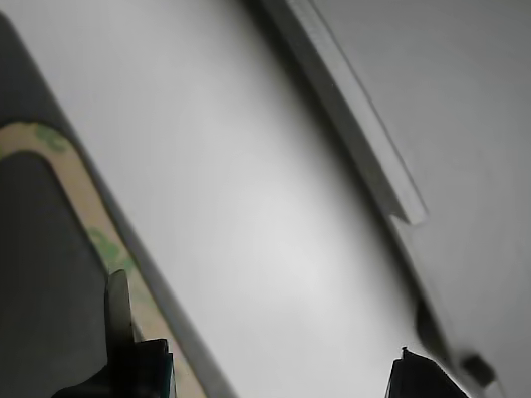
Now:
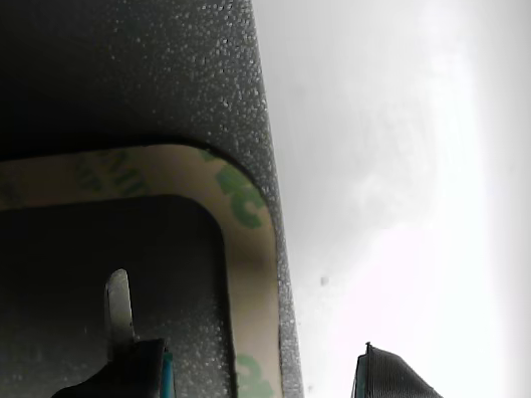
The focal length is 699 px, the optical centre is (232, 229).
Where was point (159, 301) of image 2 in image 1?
[32, 214]
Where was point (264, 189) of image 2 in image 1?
[62, 130]
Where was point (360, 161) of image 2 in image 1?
[107, 95]
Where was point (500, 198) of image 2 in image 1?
[204, 81]
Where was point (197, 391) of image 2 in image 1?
[75, 264]
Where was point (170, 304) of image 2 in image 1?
[39, 213]
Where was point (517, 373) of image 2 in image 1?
[288, 190]
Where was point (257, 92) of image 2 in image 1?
[39, 82]
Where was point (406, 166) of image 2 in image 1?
[134, 87]
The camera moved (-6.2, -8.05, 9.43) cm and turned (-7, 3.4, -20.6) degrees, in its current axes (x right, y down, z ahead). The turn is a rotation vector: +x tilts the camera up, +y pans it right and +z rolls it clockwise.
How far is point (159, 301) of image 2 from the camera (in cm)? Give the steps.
Match in image 1: (32, 214)
Lens distortion: too large to triangulate
Estimated depth ~ 15.2 cm
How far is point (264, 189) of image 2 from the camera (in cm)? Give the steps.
Match in image 1: (62, 130)
Lens distortion: too large to triangulate
Estimated depth ~ 14.5 cm
